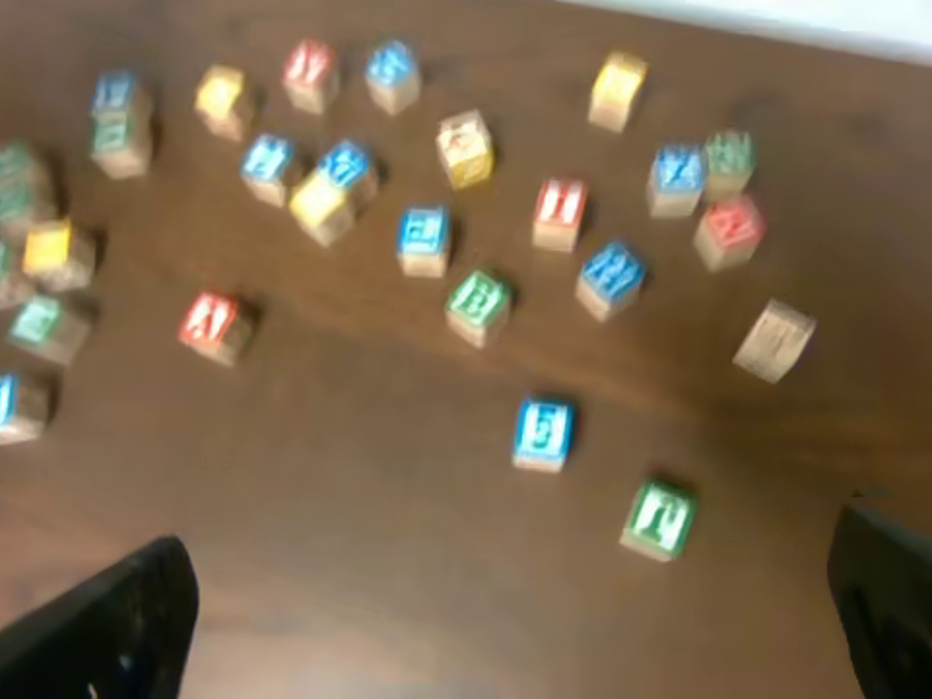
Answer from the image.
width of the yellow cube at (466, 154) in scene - 37 mm
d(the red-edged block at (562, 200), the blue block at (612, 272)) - 64 mm
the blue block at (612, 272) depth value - 404 mm
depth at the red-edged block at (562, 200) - 427 mm
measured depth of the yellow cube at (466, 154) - 448 mm
